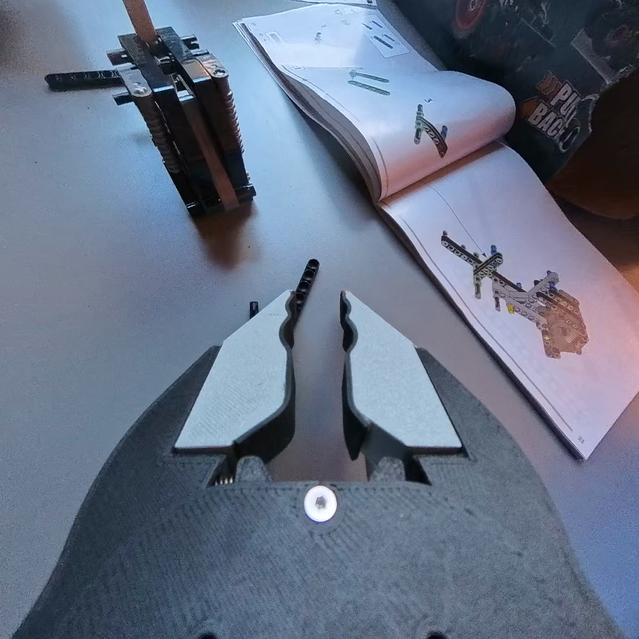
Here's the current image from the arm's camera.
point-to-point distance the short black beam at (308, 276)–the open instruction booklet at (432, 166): 116 millimetres
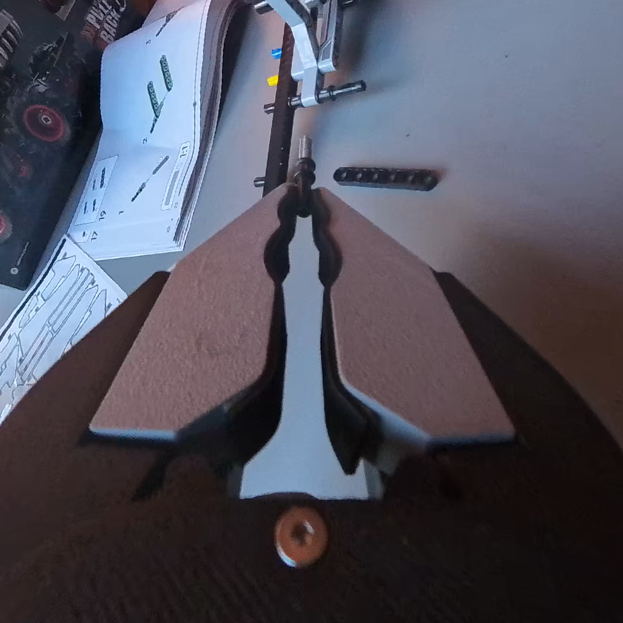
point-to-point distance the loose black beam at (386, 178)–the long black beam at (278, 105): 72 millimetres
